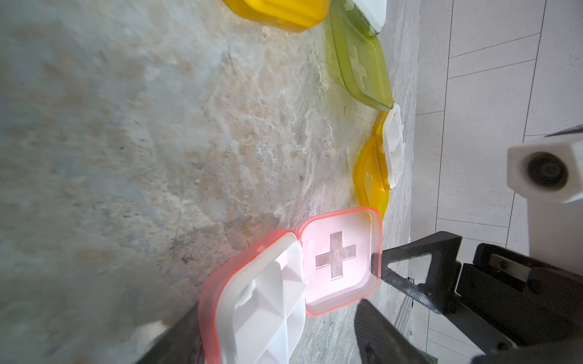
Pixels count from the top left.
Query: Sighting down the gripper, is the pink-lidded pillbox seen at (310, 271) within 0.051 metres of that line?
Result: yes
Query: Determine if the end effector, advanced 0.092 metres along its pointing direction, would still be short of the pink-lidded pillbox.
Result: no
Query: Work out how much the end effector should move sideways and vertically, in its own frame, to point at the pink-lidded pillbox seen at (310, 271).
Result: right: 0.020 metres, down: 0.024 metres
